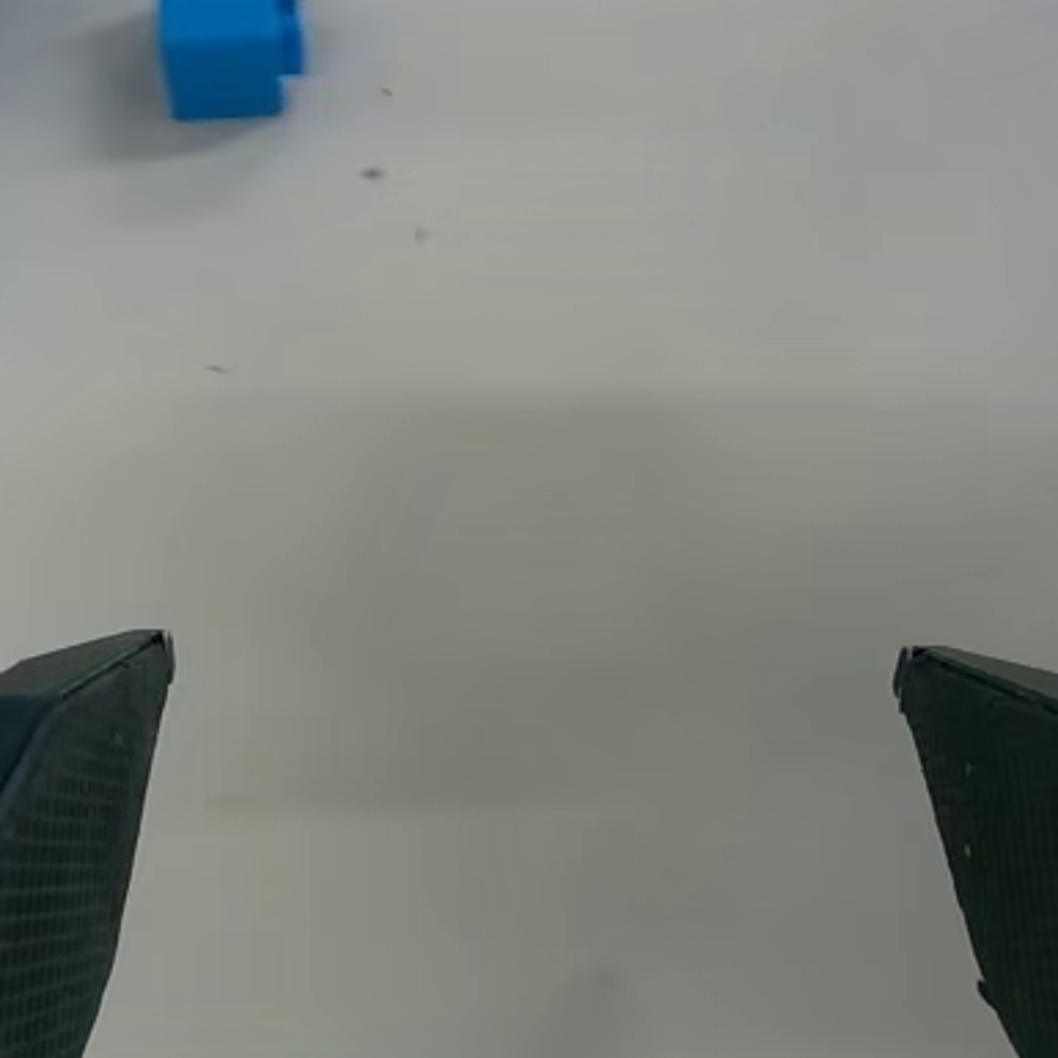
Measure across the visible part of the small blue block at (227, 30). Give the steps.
Actual size ~ 2.6 cm
Edge pixels: (160, 32), (300, 28)
Size in the image = sqrt((300 - 160)**2 + (32 - 28)**2) = 140 px
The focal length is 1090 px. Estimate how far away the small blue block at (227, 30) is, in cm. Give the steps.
Depth = focal length * actual size / size in the image = 1090 * 2.6 / 140 = 20.2 cm
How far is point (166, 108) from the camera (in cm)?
21.0
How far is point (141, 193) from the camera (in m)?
0.202
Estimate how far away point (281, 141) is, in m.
0.207
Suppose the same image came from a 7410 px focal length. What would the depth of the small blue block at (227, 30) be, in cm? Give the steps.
Depth = focal length * actual size / size in the image = 7410 * 2.6 / 140 = 137.6 cm
